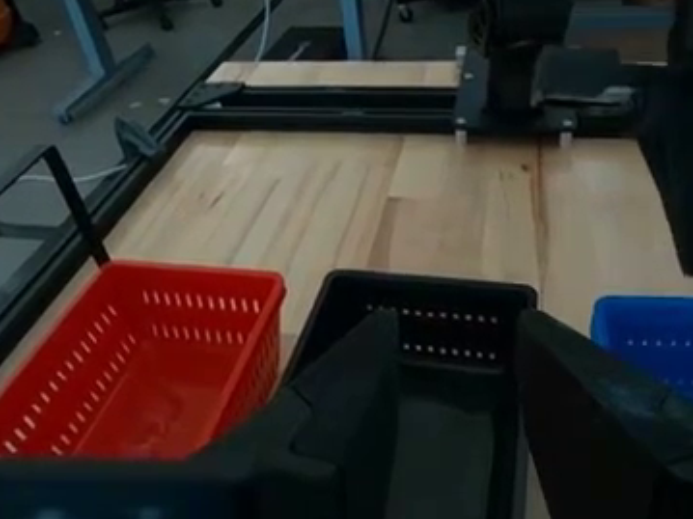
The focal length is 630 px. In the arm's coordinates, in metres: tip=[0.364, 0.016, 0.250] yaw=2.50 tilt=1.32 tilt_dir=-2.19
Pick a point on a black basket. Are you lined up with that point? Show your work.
Black basket: at (454, 510)
Spot straight below the gripper: below the picture
Error right in the picture ≈ -0.002 m
Error up in the picture ≈ 0.097 m
Picture right, in the arm's axes = (cos(yaw), sin(yaw)) = (cos(2.50), sin(2.50)) = (-0.801, 0.598)
Picture up, in the arm's axes = (-sin(yaw), cos(yaw)) = (-0.598, -0.801)
Move = error right * picture right + error up * picture up = -0.002 * (-0.801, 0.598) + 0.097 * (-0.598, -0.801) = (-0.056, -0.079) m
New position = tip + move = (0.364, 0.016) + (-0.056, -0.079) = (0.308, -0.063) m
Length of the move = sqrt((-0.056)^2 + (-0.079)^2) = 0.097 m
Lined up (within 0.02 m)? 0.097 >= 0.02, so no
